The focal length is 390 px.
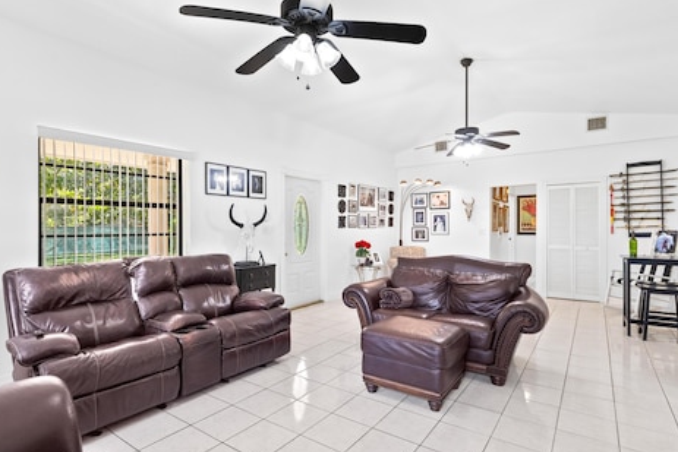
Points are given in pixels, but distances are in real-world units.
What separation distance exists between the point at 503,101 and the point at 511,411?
4932mm

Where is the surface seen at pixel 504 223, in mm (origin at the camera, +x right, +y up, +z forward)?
(3339, 54, 7623)

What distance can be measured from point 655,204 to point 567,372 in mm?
3902

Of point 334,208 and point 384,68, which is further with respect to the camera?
point 334,208

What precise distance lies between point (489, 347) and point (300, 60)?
8.44 feet

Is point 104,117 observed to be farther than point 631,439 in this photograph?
Yes

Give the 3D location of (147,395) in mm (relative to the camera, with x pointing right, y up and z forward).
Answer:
(-1274, -1136, 2597)

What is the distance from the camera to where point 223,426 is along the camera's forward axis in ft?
8.11

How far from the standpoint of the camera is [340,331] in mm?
4626

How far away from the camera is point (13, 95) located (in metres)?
3.20

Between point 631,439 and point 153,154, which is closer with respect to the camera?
point 631,439

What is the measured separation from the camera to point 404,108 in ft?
19.7

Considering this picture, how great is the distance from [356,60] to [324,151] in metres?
2.24

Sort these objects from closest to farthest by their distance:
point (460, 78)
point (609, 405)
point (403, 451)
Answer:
point (403, 451), point (609, 405), point (460, 78)

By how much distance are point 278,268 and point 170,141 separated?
85.7 inches

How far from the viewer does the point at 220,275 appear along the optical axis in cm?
378

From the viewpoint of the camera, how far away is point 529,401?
2.75 metres

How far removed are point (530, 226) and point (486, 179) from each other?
1308 mm

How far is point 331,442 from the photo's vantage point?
7.46 ft

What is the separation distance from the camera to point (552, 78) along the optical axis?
4646mm

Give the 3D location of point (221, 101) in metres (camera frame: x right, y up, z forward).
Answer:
(-1.40, 1.49, 4.73)

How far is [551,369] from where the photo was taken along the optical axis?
132 inches

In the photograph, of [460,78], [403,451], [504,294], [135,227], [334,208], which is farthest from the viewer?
[334,208]
